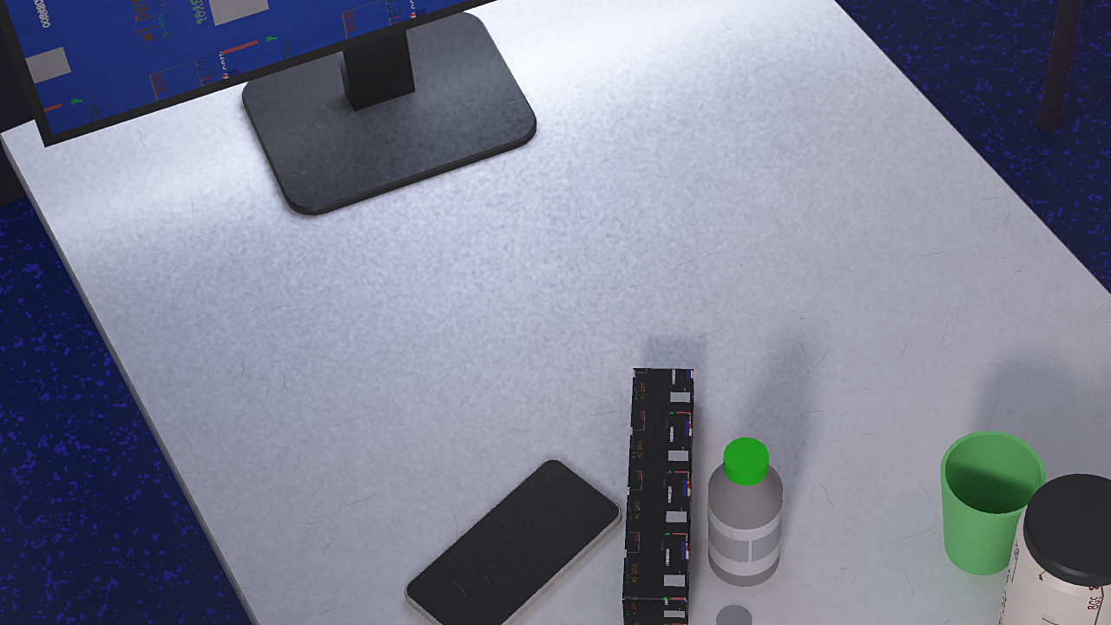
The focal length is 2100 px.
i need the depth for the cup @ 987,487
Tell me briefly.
The cup @ 987,487 is at a depth of 4.8 feet.
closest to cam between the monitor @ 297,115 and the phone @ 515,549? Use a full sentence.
Comparing the monitor @ 297,115 and the phone @ 515,549, the smaller distance from the camera belongs to the phone.
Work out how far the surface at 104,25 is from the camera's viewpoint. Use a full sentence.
The camera sees the surface at 104,25 at a depth of 5.2 feet.
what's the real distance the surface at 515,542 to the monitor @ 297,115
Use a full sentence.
The surface at 515,542 and the monitor @ 297,115 sit about 1.5 feet from each other.
